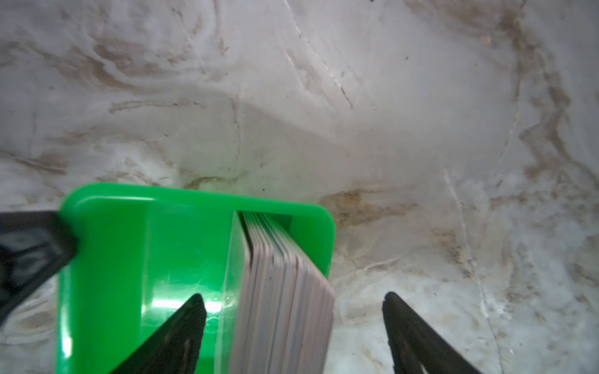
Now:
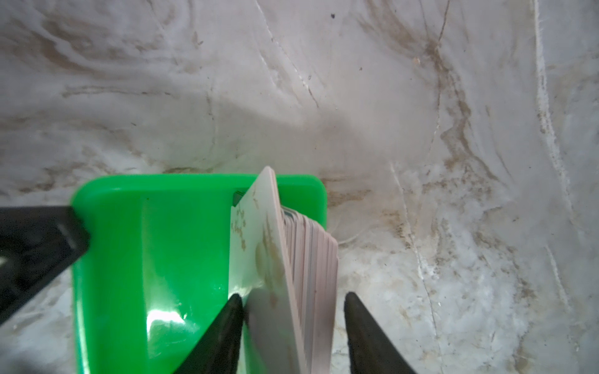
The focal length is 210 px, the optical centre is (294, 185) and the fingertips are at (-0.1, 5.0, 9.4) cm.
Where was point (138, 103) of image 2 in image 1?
[170, 114]
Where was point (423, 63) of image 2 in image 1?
[495, 42]
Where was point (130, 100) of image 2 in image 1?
[163, 112]
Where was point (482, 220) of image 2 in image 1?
[583, 248]
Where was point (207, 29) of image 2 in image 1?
[233, 33]
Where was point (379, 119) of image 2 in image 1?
[431, 118]
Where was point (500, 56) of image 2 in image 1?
out of view
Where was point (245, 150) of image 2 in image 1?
[271, 158]
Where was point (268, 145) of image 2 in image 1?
[295, 153]
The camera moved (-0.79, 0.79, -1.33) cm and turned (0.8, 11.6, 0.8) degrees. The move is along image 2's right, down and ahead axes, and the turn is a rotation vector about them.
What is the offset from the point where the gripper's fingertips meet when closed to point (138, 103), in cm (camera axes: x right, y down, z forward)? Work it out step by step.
In image 1: (170, 114)
Lens distortion: small
Corrected for the turn = (170, 114) rotated by (-0.8, -11.6, -0.8) degrees = (104, 108)
Parallax in x = 104 - 138 = -34 px
Pixels from centre = 104 - 294 = -190 px
Depth = (focal length * move right - pixels from centre * move ahead) / parallax = (210 * (-0.79) - (-190) * (-1.33)) / (-34) = (-165.9 - 252.7) / (-34) = -418.6 / (-34) = 12.3 cm
Right of the camera ≈ -9.2 cm
Down from the camera ≈ -4.5 cm
Offset = (right, down, depth) - fingertips = (-9.2, -4.5, 12.3) - (-0.1, 5.0, 9.4) = (-9.1, -9.5, 2.9) cm
Would closing now pinch that exact spot? no
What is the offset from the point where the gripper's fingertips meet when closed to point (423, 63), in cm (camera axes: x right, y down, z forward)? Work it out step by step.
In image 1: (495, 42)
Lens distortion: small
Corrected for the turn = (495, 42) rotated by (-0.8, -11.6, -0.8) degrees = (423, 64)
Parallax in y = 64 - 63 = 1 px, too small to triangulate
Depth ≈ 14.7 cm
Right of the camera ≈ 9.0 cm
Down from the camera ≈ -8.0 cm
Offset = (right, down, depth) - fingertips = (9.0, -8.0, 14.7) - (-0.1, 5.0, 9.4) = (9.1, -13.0, 5.3) cm
Would closing now pinch that exact spot? no
